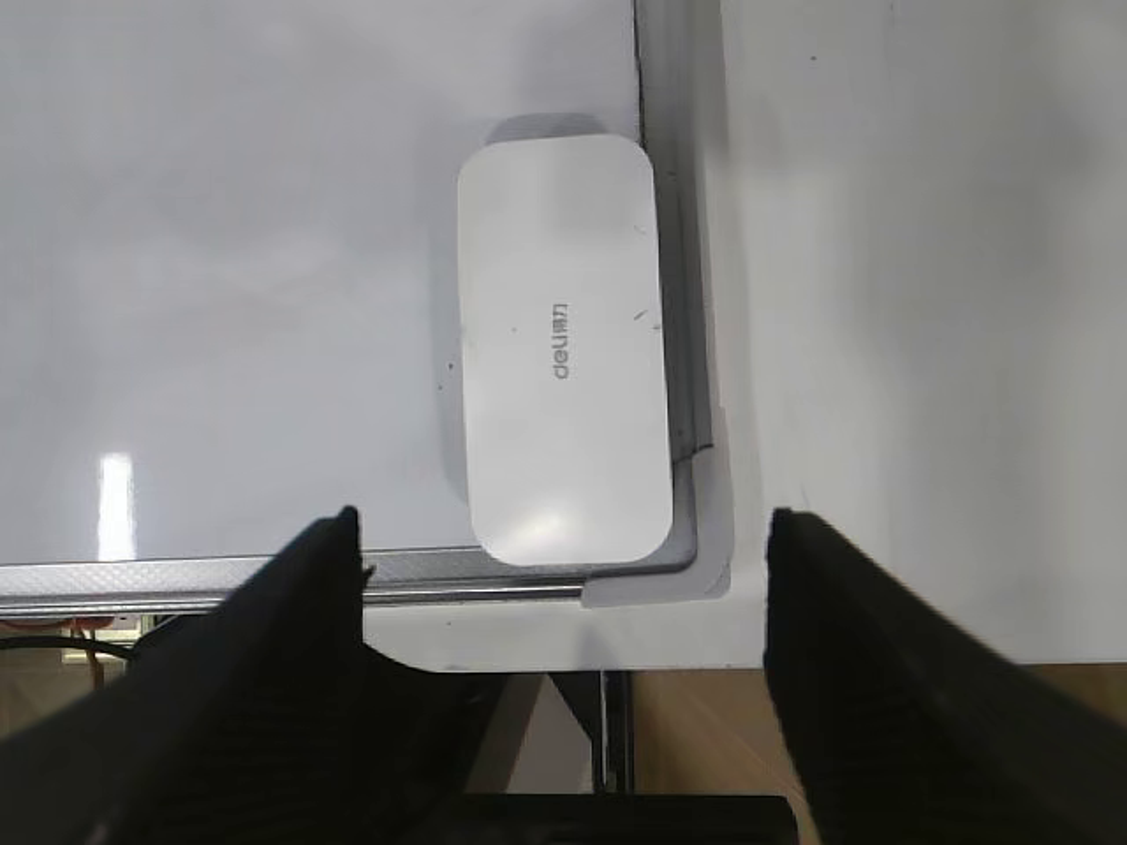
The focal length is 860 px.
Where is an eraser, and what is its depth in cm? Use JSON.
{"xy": [564, 405], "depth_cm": 26.4}
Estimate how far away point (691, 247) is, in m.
0.30
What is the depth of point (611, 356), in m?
0.26
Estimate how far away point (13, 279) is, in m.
0.32
